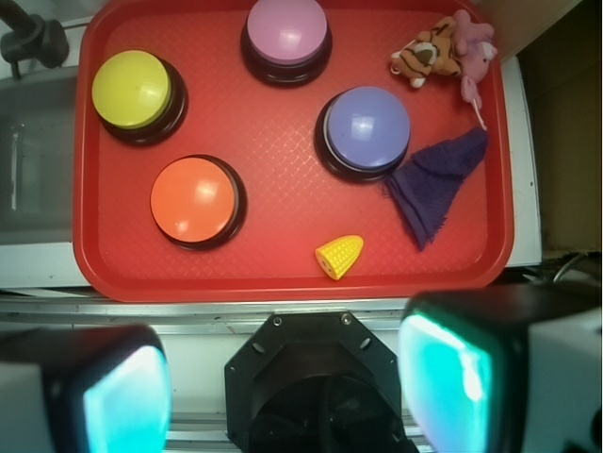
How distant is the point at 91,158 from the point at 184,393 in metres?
0.230

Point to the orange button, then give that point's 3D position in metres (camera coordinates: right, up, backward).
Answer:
[193, 199], at (-0.075, 0.025, -0.249)

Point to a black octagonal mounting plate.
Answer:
(311, 373)

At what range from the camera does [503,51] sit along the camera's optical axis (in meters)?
0.280

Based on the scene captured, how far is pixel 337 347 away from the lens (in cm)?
24.4

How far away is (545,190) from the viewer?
0.292 meters

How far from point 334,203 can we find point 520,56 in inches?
10.16

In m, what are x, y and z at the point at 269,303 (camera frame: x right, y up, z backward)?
(-0.014, -0.063, -0.271)

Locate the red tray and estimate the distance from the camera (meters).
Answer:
(283, 274), 0.281 meters

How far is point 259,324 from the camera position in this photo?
0.274 metres

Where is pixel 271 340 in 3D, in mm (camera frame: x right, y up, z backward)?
(-12, -91, -258)

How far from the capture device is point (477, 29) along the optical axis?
262 mm

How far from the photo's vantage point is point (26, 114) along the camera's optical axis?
0.289m

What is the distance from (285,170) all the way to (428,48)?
0.548ft

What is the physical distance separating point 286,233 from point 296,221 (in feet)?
0.046

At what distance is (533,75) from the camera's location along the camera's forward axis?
0.292 m

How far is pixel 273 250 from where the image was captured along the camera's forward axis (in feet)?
0.925

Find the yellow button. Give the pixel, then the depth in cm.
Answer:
[132,90], 25.3 cm
